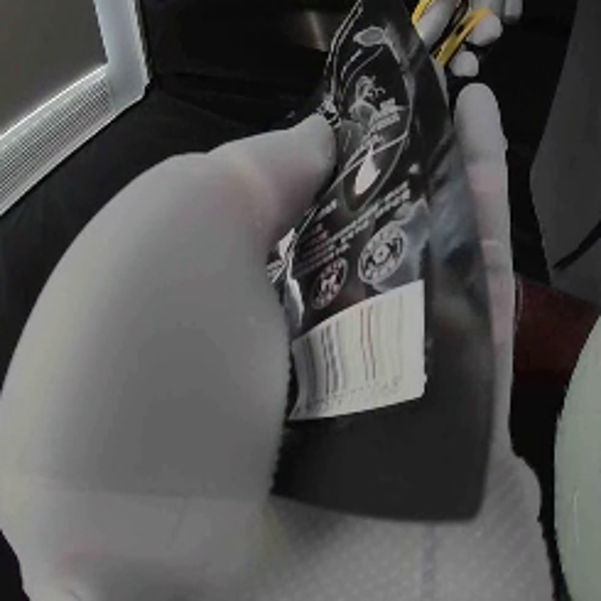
the point at 153,155 depth (cm)	110
the point at 45,13 depth from viewpoint (cm)	79
camera-to-point at 23,82 distance (cm)	84
lens-to-point at 334,23 distance (cm)	95
dist the point at 8,165 to the point at 153,155 (cm)	60
excess range of the point at 317,57 relative to the point at 23,293 (cm)	29
lens-to-point at 8,165 distance (cm)	91
